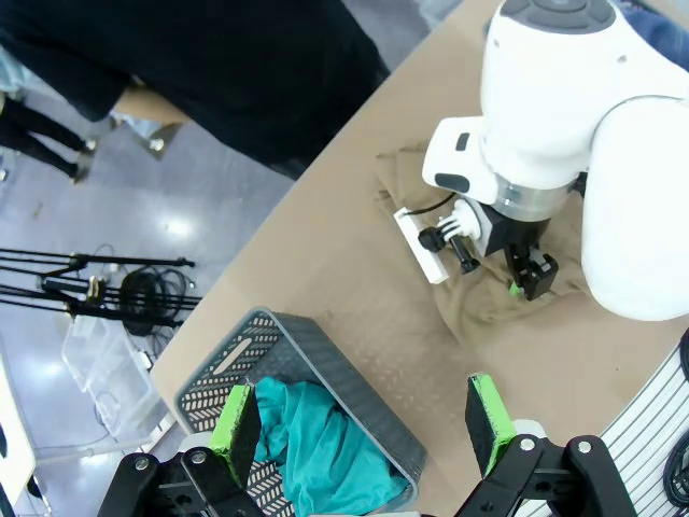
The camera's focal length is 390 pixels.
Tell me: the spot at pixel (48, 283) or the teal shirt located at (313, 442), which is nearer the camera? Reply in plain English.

Looking at the spot at pixel (48, 283) and the teal shirt located at (313, 442), what sits nearer the lens is the teal shirt located at (313, 442).

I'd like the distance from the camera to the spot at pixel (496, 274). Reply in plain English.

In this image, the depth of the spot at pixel (496, 274) is roughly 45 centimeters.

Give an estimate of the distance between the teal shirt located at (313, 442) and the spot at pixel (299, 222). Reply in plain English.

The direct distance between the teal shirt located at (313, 442) and the spot at pixel (299, 222) works out to 33 centimeters.

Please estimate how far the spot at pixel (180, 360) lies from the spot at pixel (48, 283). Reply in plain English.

A straight line from the spot at pixel (180, 360) to the spot at pixel (48, 283) would be 75 centimeters long.

